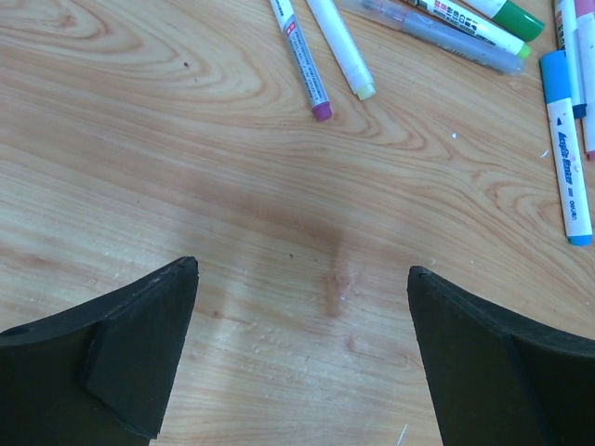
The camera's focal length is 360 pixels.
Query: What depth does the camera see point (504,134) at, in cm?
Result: 22.6 cm
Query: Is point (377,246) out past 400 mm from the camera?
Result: no
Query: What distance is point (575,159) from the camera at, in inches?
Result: 8.7 in
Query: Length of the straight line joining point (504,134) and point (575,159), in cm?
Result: 4.5 cm
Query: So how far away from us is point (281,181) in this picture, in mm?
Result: 202 mm
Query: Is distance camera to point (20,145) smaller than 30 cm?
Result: yes
